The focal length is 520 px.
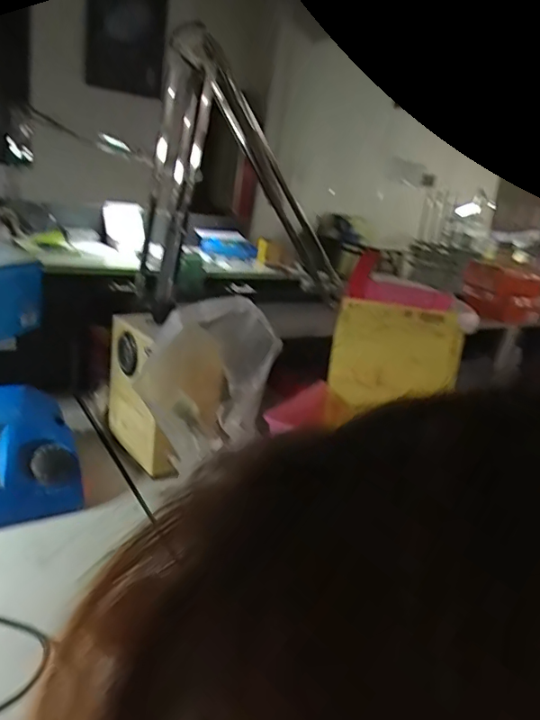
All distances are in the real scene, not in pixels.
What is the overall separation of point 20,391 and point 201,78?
44.2 centimetres

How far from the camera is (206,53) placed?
64.8 cm

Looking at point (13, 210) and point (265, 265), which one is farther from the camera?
point (265, 265)

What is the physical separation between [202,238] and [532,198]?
1.43m

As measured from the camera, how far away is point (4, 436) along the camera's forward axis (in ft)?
1.69

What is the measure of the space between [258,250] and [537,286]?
57.99 inches

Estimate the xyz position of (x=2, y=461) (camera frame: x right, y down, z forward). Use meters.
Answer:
(-0.258, 0.097, 0.504)

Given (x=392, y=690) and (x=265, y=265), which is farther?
(x=265, y=265)

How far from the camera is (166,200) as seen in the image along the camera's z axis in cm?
70.7

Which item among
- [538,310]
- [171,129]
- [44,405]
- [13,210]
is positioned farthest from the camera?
[13,210]

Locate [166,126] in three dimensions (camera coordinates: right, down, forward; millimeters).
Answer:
(-129, -293, 658)

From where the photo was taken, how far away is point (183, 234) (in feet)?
2.21

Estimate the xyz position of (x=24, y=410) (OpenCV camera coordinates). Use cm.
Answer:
(-27.6, 5.7, 58.9)

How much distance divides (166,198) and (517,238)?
931mm

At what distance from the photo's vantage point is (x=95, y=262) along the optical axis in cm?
189.3

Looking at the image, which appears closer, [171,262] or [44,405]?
[44,405]

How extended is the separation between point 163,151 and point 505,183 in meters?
0.86

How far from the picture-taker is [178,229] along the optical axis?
67.3cm

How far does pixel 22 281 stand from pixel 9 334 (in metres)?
0.06

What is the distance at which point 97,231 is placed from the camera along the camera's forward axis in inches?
88.53

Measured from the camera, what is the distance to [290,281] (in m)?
2.22

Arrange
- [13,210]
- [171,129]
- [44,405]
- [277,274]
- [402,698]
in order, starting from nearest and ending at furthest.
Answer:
[402,698] → [44,405] → [171,129] → [13,210] → [277,274]

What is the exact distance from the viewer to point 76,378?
2.820ft
